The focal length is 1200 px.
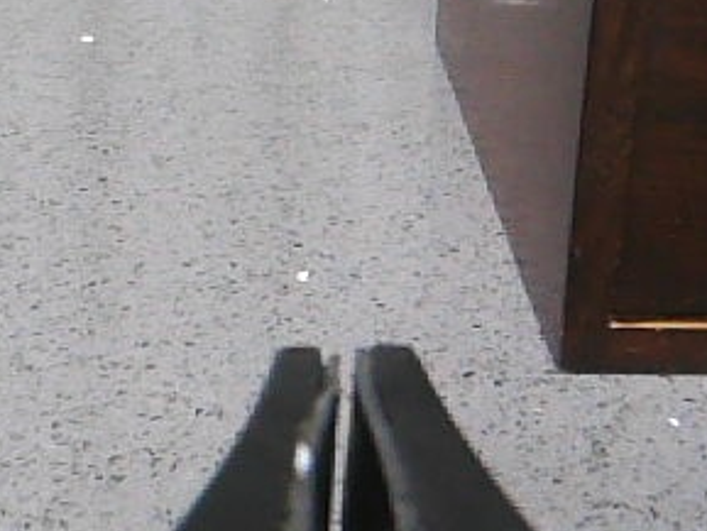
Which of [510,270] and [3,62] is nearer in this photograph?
[510,270]

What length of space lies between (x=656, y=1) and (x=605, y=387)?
95 millimetres

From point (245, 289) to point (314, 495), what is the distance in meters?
0.246

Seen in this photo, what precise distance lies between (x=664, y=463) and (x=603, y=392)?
0.026m

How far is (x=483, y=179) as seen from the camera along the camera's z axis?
0.395m

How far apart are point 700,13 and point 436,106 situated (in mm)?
200

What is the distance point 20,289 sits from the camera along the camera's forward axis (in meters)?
0.329

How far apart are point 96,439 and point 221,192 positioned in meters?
0.125

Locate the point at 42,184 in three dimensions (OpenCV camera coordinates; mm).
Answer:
(-99, -26, 385)

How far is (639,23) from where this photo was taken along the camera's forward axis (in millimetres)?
256

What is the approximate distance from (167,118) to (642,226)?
0.681 ft

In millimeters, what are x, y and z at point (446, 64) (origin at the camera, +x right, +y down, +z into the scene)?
(38, -80, 480)

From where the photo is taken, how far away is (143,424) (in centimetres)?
28.0

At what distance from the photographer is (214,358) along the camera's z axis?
304 mm

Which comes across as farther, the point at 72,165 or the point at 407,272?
the point at 72,165

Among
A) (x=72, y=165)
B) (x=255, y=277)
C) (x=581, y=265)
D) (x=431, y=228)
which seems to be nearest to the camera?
(x=581, y=265)

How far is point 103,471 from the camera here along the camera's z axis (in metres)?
0.267

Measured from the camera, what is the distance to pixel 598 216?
279 mm

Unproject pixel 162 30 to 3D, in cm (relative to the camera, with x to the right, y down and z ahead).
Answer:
(-8.4, -10.3, 52.1)

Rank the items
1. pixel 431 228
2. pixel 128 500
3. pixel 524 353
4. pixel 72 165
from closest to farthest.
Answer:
pixel 128 500
pixel 524 353
pixel 431 228
pixel 72 165

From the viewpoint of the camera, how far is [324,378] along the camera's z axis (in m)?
0.106

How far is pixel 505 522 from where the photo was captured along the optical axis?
8.6 cm
